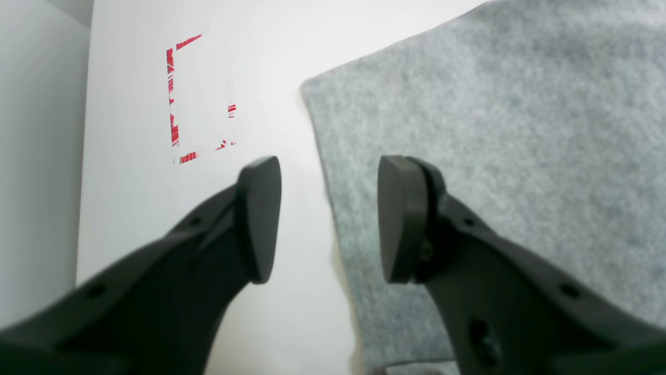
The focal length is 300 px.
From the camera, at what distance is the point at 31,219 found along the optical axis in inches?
16.19

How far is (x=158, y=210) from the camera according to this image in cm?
31.0

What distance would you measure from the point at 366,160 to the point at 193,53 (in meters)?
0.26

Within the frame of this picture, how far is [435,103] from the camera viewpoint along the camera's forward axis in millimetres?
226

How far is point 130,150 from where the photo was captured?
35.2cm

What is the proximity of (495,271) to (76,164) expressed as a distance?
61.1 centimetres

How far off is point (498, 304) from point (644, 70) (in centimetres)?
21.8

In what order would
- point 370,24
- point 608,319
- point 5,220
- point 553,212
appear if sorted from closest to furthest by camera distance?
point 608,319, point 553,212, point 370,24, point 5,220

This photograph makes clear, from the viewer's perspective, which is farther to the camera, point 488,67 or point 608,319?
point 488,67

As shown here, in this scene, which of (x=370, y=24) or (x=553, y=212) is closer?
(x=553, y=212)

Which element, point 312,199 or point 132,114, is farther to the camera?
point 132,114

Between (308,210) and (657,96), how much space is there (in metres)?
0.24

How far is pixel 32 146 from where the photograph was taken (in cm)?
43.8

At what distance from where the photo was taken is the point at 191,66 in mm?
346

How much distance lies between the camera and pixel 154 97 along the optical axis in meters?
0.36

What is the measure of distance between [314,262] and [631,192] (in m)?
0.21

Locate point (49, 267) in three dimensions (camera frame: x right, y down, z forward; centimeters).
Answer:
(-39.5, 11.2, 41.1)

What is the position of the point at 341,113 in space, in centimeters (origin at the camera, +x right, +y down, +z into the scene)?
(0.7, -6.4, 25.6)

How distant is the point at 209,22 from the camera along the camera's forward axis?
0.35 meters

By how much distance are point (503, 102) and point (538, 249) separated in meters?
0.10

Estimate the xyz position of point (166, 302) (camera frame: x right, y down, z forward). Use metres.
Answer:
(-0.036, 0.024, 0.063)

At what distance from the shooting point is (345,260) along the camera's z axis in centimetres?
22.3

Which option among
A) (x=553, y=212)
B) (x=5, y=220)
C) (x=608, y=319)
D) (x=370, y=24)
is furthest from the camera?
(x=5, y=220)
